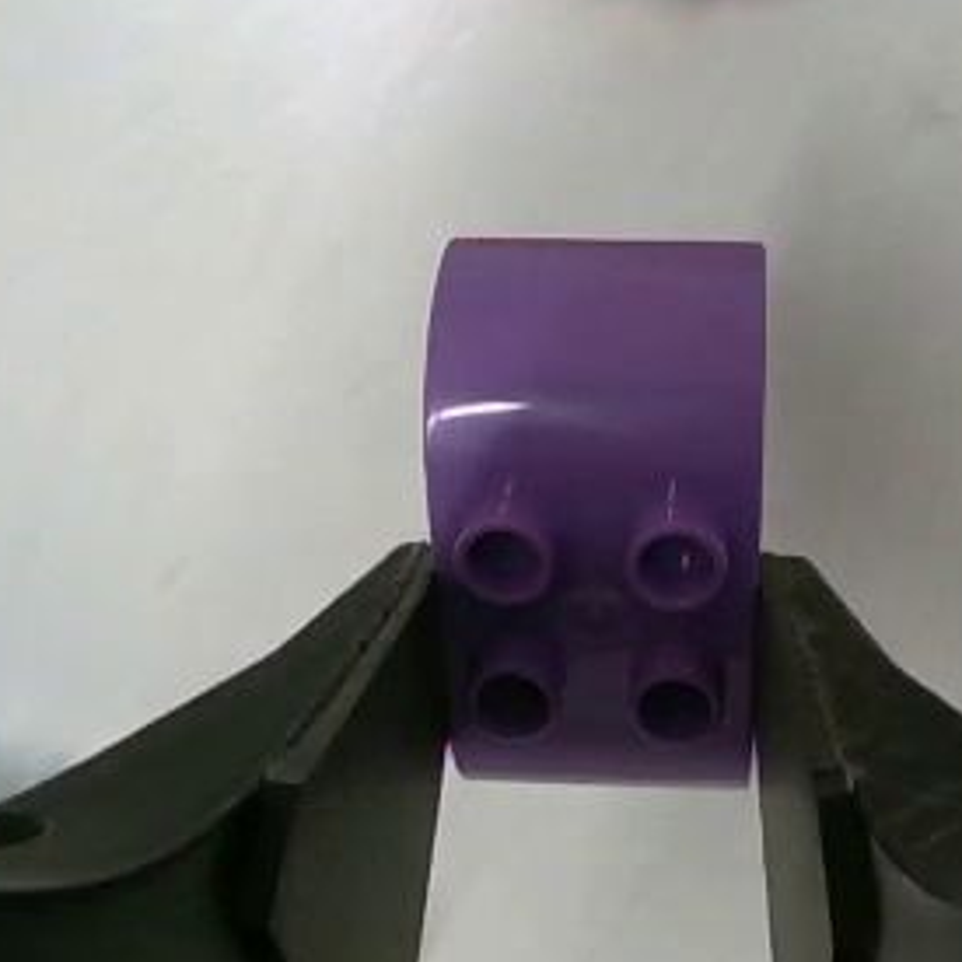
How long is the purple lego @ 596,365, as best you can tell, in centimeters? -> 5.5
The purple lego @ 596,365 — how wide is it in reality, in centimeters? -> 3.1
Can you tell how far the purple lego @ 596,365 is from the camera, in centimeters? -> 12.6
